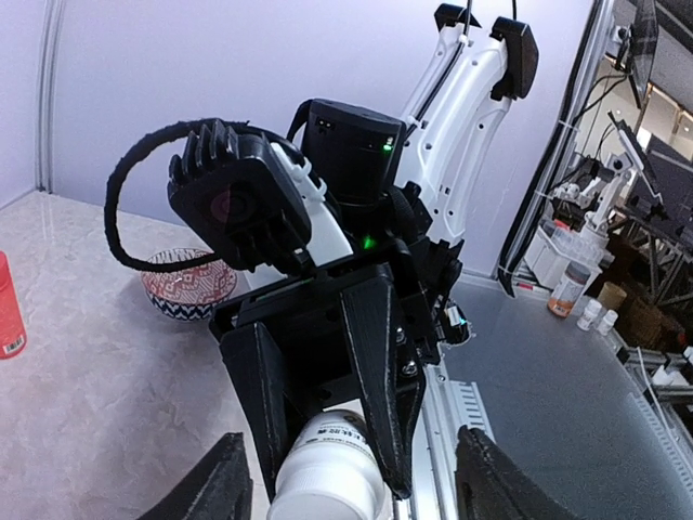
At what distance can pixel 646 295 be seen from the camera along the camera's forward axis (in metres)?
2.801

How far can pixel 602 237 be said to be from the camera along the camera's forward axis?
1.129 m

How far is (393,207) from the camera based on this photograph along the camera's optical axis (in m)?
0.247

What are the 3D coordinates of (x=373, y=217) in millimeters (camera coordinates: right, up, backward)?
(16, 27, -240)

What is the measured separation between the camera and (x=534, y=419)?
0.428 metres

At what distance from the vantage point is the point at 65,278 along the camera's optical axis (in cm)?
42.4

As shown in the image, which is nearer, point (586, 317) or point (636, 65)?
point (636, 65)

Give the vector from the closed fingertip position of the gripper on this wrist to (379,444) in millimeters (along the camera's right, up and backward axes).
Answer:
(9, -7, -15)

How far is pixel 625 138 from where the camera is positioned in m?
0.548

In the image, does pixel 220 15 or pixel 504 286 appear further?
pixel 504 286

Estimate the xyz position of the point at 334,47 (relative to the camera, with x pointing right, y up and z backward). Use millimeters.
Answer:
(-23, 357, -574)

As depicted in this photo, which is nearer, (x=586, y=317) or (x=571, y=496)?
(x=571, y=496)

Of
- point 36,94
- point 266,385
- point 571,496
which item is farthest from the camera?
point 36,94

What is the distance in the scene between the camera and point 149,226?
601 mm

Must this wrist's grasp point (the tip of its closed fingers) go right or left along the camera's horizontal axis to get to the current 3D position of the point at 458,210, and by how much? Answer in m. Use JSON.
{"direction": "right", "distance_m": 0.131}

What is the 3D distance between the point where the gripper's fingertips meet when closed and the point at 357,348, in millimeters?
44

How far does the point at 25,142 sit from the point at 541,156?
3.393 ft

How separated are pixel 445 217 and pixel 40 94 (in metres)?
0.802

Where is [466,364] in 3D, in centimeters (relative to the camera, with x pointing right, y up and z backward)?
(16.4, -14.4, -50.0)

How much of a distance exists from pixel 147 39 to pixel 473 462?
2.495 ft

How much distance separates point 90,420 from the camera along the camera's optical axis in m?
0.277

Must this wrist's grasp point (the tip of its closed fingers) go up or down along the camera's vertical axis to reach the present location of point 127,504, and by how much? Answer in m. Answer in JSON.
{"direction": "down", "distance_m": 0.143}

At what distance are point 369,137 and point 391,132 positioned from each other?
0.013m

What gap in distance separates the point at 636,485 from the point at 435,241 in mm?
433

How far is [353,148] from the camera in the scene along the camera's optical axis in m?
0.216

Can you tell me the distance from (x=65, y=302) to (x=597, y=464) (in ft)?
2.314

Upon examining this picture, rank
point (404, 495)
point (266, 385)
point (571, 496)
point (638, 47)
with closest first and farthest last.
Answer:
point (404, 495) < point (266, 385) < point (571, 496) < point (638, 47)
